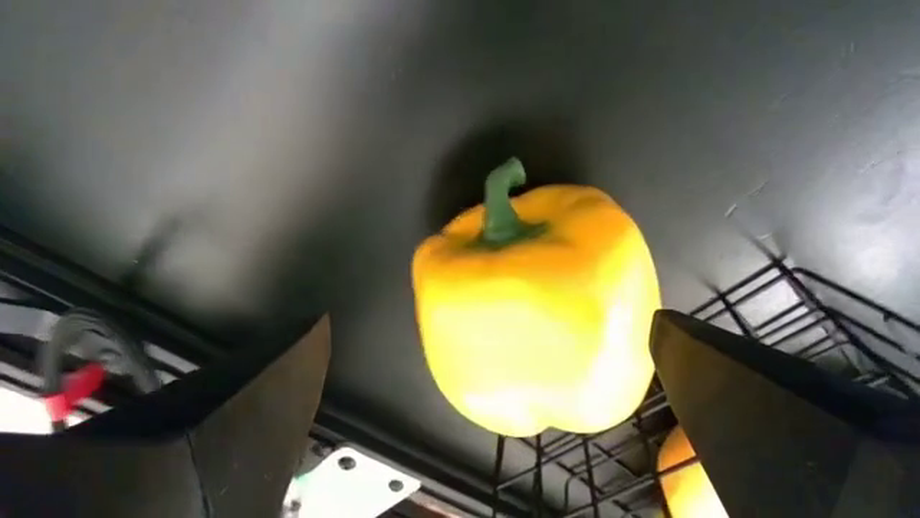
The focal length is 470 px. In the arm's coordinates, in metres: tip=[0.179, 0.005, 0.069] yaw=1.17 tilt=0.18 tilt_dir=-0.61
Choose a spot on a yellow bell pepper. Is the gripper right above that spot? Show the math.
Yellow bell pepper: pixel (535, 281)
Where the gripper would land: (500, 277)
Offset right in the image: about 0.010 m
Offset up in the image: about 0.000 m
Image right, in the arm's axes = (cos(yaw), sin(yaw)) = (cos(1.17), sin(1.17)) = (0.390, 0.921)
Image up, in the arm's axes = (-sin(yaw), cos(yaw)) = (-0.921, 0.390)
Move = offset right * image right + offset up * image up = 0.010 * (0.390, 0.921) + 0.000 * (-0.921, 0.390) = (0.004, 0.009) m
New position = tip + move = (0.179, 0.005) + (0.004, 0.009) = (0.183, 0.014) m
Distance to move = sqrt(0.004^2 + 0.009^2) = 0.010 m
Lined up (within 0.02 m)? 0.010 < 0.02, so yes
